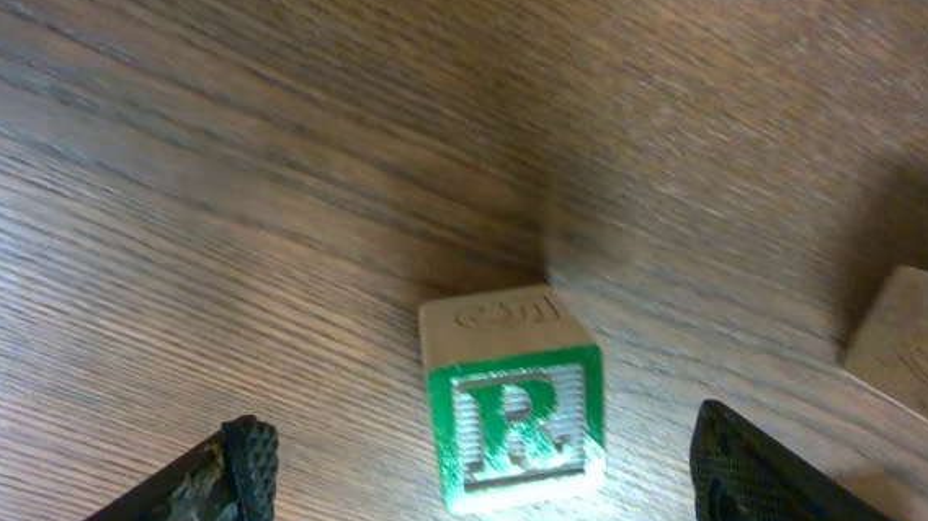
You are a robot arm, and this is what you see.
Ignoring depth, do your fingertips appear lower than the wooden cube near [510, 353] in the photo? yes
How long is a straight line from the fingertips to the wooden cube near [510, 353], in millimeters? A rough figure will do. 21
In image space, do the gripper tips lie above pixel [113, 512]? yes
